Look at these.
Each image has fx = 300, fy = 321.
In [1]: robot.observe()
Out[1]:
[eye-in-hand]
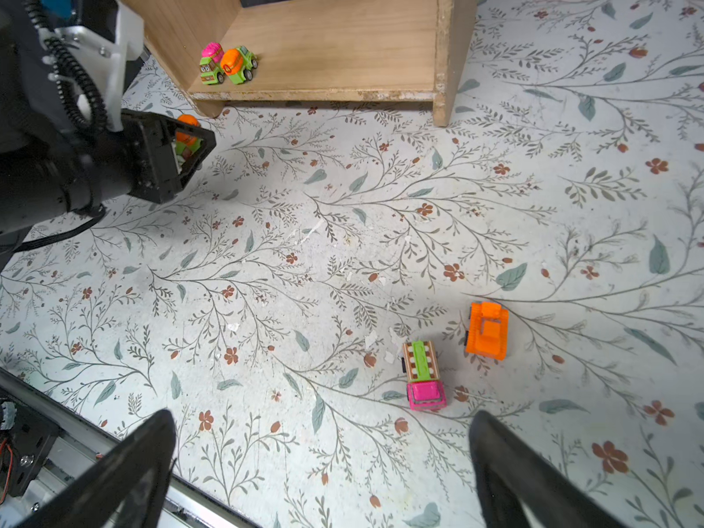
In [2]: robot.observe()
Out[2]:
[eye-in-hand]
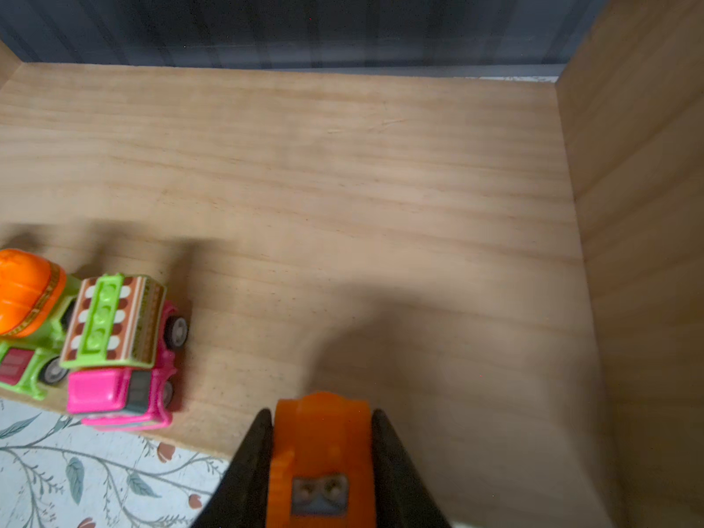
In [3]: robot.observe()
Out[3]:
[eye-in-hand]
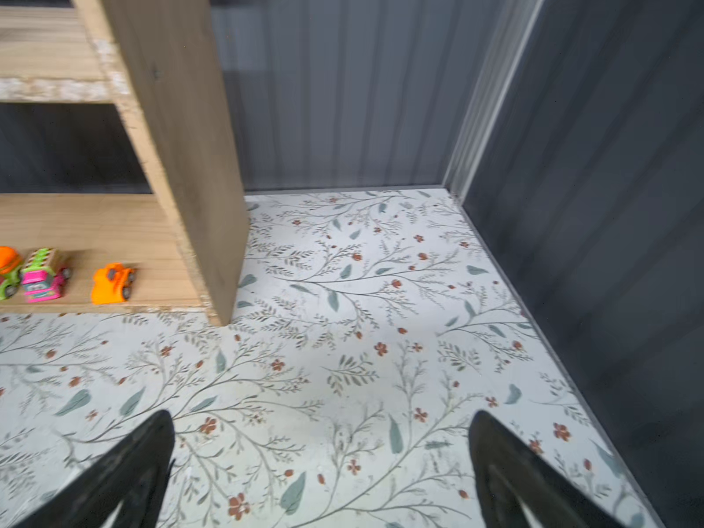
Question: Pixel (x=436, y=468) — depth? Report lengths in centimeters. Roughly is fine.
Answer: 30cm

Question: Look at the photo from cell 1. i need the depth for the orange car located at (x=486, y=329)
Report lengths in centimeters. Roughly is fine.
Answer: 25cm

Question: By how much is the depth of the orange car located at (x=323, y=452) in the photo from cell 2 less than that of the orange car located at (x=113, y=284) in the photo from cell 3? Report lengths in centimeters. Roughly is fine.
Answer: 22cm

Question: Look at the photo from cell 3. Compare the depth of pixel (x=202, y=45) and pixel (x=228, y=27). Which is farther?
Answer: pixel (x=228, y=27)

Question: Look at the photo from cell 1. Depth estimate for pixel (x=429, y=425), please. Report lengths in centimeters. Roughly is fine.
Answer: 26cm

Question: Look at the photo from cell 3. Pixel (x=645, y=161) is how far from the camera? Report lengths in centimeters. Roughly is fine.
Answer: 33cm

